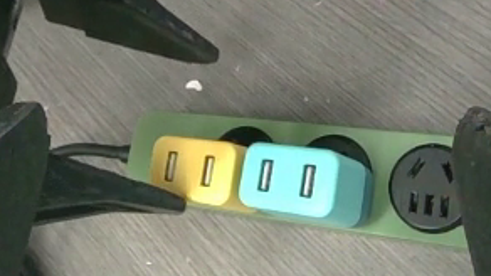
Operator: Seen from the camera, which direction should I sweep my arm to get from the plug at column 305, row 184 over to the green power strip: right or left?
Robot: right
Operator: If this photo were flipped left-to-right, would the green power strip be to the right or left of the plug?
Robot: left
